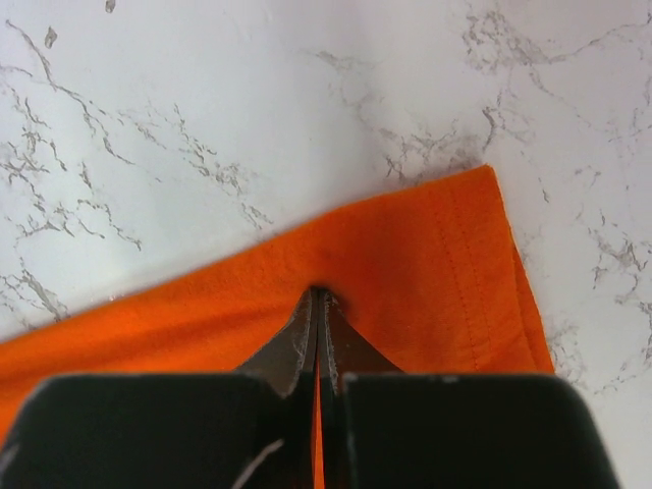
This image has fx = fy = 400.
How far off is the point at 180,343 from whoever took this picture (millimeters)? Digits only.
162
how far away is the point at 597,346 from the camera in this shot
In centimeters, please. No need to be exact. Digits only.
14
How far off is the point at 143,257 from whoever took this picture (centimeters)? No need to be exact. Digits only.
16
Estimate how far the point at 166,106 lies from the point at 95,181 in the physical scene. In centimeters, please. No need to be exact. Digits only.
4
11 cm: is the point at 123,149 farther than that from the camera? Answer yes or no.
yes
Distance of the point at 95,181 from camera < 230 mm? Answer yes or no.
yes
